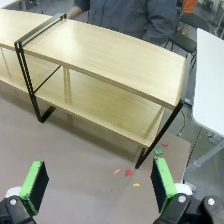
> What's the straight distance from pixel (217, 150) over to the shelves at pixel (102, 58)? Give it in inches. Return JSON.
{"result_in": 35.3}
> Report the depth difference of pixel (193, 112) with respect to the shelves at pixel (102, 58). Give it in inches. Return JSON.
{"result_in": 15.9}
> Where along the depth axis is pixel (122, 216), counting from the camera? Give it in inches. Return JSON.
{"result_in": 20.5}
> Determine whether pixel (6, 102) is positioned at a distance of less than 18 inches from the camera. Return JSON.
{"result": false}
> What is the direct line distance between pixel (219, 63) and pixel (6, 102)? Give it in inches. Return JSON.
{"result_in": 53.2}
